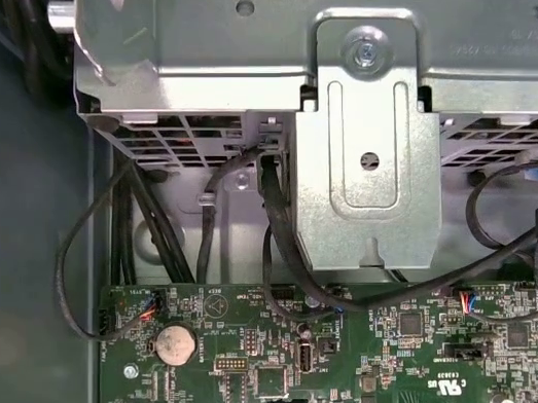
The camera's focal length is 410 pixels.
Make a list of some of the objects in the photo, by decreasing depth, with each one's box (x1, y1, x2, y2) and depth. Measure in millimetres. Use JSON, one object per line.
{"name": "silver screw", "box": [236, 173, 250, 190], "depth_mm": 224}
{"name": "black cable", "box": [130, 167, 182, 283], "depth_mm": 219}
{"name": "black cable", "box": [131, 162, 194, 283], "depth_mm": 215}
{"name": "black cable", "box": [262, 227, 335, 322], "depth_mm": 211}
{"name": "silver screw", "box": [123, 364, 139, 379], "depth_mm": 208}
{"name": "black cable", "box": [196, 147, 263, 284], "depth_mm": 181}
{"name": "black cable", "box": [260, 162, 536, 312], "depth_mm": 142}
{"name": "silver screw", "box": [354, 41, 376, 68], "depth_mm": 133}
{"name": "silver metal bracket", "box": [292, 8, 441, 270], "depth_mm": 133}

